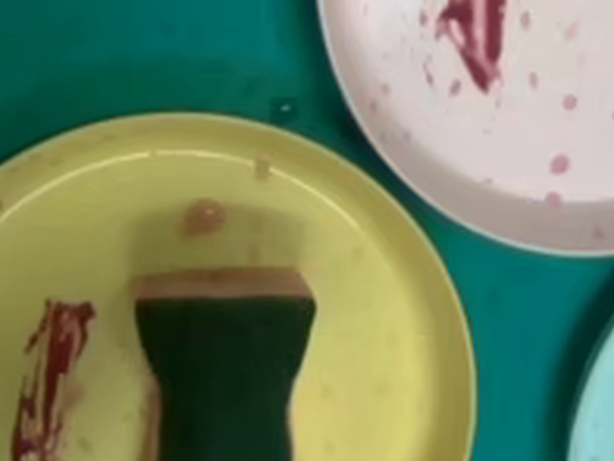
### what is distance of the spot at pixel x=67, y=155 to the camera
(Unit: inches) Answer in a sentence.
I'd estimate 11.9 inches.

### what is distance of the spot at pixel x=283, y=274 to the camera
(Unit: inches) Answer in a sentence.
I'd estimate 12.5 inches.

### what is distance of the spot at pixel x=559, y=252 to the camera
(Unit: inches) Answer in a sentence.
I'd estimate 12.8 inches.

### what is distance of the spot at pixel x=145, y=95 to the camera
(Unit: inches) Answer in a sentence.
I'd estimate 12.3 inches.

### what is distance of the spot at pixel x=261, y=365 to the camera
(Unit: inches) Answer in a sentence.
I'd estimate 11.8 inches.

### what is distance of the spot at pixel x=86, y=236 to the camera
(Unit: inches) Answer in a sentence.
I'd estimate 12.4 inches.

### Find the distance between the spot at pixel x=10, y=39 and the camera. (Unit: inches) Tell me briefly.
Maybe 11.9 inches.

